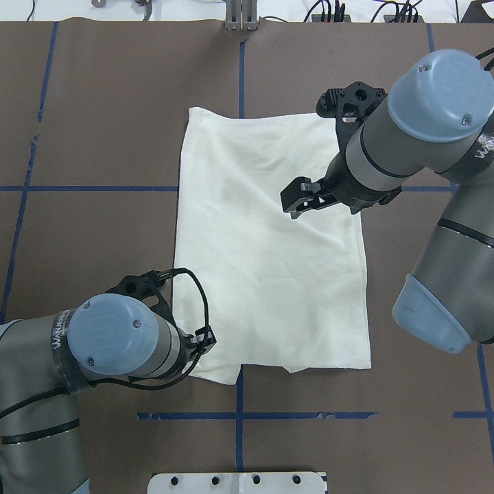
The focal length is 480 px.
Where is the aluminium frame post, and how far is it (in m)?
(241, 15), 0.990 m
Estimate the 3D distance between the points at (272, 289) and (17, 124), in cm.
59.7
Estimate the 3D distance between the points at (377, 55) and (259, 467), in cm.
83.7
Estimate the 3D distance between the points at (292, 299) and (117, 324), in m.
0.41
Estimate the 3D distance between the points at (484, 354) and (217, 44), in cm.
79.5
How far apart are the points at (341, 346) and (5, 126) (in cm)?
76.1
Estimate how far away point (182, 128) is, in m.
0.94
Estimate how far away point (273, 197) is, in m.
0.88
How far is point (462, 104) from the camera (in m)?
0.38
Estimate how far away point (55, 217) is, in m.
0.88
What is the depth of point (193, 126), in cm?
92.3
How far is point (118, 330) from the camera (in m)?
0.45
